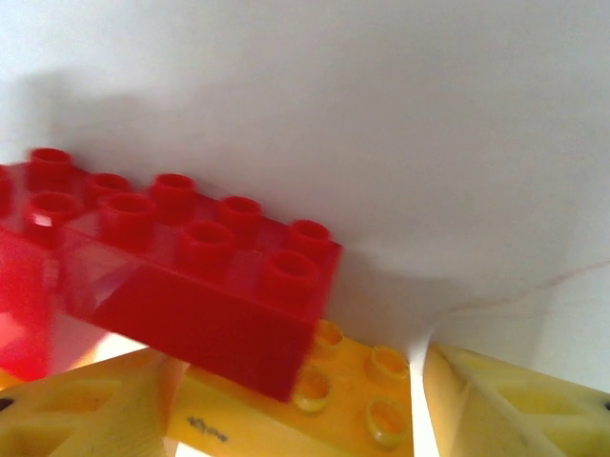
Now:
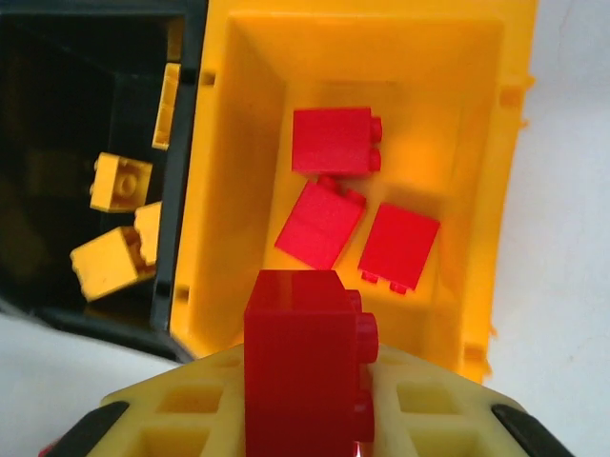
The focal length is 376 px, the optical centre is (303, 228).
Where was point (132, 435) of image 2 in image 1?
on the gripper
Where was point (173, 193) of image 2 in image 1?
out of view
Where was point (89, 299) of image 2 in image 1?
out of view
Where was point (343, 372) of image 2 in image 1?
moved
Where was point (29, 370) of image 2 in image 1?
out of view
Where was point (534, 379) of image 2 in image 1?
out of view
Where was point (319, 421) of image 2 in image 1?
moved
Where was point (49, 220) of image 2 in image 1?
out of view
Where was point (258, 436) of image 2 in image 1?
on the gripper
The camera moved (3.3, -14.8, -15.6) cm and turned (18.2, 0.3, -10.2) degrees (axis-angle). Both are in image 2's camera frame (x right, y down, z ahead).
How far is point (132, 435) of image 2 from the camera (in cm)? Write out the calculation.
In image 1: it moves with the camera, so can't triangulate
Depth by eye ≈ 5.6 cm
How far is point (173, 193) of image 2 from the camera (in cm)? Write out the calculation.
In image 1: out of view, so can't triangulate
Depth by eye ≈ 15.6 cm
